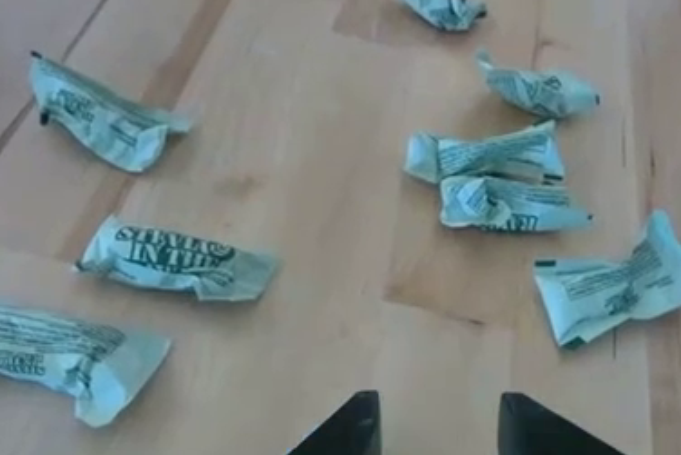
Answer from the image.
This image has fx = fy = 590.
Looking at the image, is the green-and-white packet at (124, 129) to the left or to the right of the gripper's fingertips? -> left
If you had to move the pale green-and-white wrapper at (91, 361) by hand to line it up with the gripper, which sideways direction in the image would you move it? -> right
Which direction on screen, down or up, brings the green-and-white packet to the pale green-and-white wrapper? -> down
Would advancing the gripper 6cm along its pointing direction leave the fingertips short of the point level with the green-and-white packet? -> Yes.
